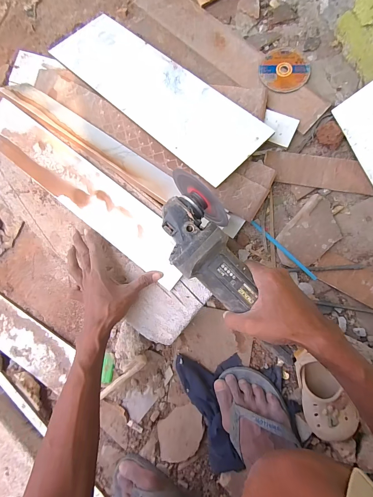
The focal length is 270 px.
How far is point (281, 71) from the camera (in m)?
0.545
